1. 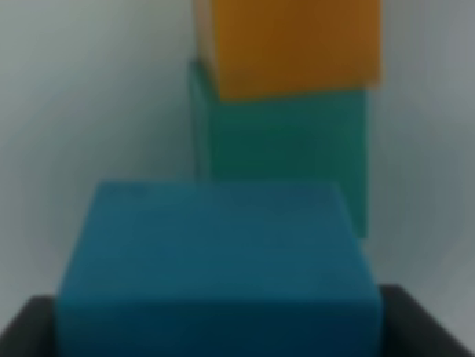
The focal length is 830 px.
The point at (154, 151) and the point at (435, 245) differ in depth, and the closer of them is the point at (154, 151).
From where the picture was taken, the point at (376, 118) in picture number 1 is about 24 centimetres away.
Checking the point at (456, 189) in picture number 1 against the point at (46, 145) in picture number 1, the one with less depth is the point at (46, 145) in picture number 1.
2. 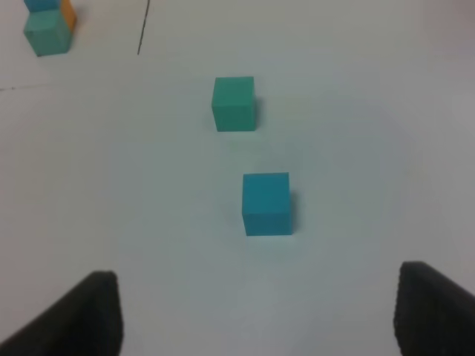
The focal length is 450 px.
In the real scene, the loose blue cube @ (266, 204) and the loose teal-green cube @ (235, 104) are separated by 12 centimetres, point to point.
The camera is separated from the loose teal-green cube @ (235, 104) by 42 centimetres.
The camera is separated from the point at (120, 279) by 36 centimetres.
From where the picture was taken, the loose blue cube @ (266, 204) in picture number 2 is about 35 centimetres away.
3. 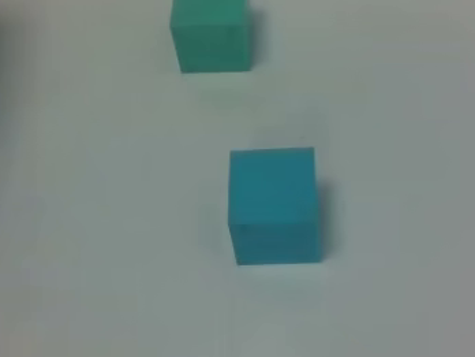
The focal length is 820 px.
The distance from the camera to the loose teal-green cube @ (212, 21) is 42 centimetres.
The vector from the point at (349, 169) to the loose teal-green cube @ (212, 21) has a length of 10 centimetres.
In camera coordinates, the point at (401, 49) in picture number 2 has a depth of 52 centimetres.
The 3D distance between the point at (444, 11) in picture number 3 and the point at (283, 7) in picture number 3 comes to 9 centimetres.
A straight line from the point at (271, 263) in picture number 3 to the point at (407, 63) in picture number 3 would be 15 centimetres long.
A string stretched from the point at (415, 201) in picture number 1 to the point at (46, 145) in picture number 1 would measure 11 centimetres.
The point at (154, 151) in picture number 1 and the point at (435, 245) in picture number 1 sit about 10 centimetres from each other.
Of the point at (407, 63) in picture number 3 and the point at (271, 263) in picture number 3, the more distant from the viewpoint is the point at (407, 63) in picture number 3.
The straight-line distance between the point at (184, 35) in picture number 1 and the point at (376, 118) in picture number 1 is 6 centimetres.
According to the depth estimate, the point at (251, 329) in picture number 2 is 33 centimetres from the camera.
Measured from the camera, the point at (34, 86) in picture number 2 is 52 centimetres away.
